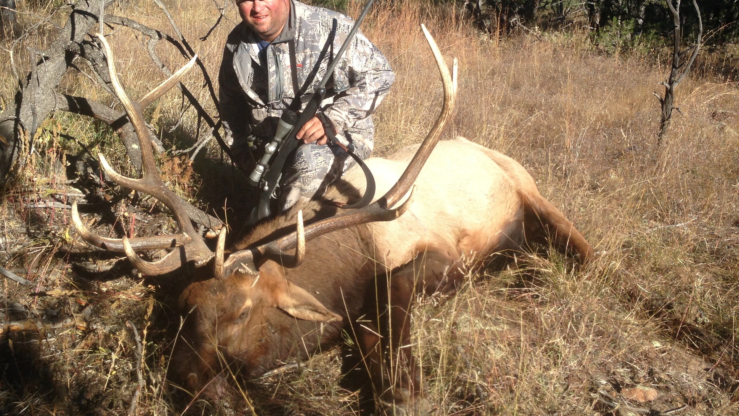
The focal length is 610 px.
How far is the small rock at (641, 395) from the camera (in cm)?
265.6
